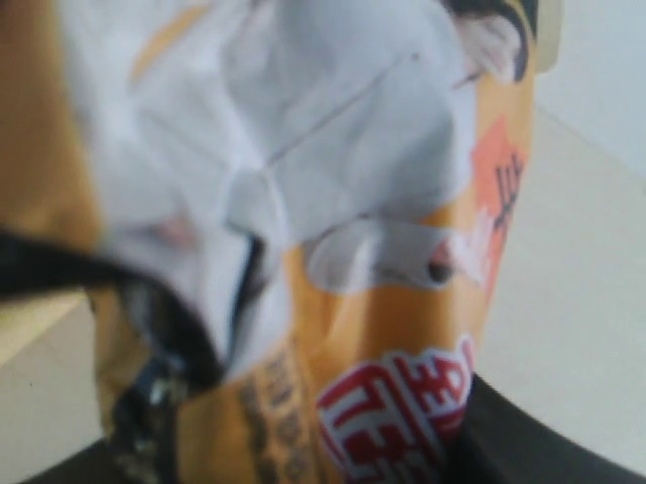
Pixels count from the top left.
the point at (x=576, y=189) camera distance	508 millimetres
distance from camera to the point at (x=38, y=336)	227 millimetres
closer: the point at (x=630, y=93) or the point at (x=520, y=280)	the point at (x=520, y=280)
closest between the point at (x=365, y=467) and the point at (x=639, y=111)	the point at (x=365, y=467)
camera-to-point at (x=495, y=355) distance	357 millimetres
